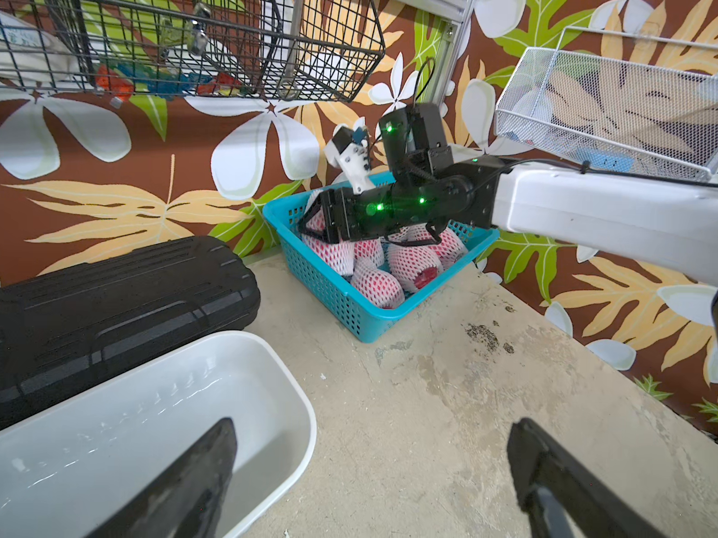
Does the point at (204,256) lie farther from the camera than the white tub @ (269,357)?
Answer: yes
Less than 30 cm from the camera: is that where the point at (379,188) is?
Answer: no
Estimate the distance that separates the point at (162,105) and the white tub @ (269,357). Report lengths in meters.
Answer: 0.289 m
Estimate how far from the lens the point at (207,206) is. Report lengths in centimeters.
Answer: 45.1 cm
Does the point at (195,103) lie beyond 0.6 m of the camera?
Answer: no
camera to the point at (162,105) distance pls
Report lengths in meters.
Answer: 0.349 m
